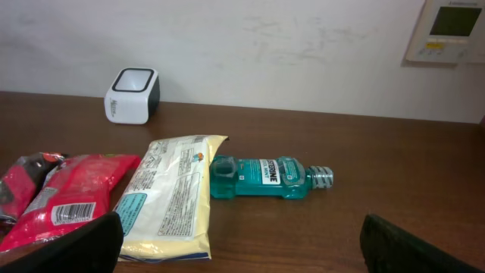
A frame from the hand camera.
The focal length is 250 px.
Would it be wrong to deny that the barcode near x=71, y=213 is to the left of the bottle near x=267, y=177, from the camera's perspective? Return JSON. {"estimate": "yes"}
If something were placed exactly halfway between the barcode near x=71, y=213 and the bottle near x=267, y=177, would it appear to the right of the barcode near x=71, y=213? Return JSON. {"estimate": "yes"}
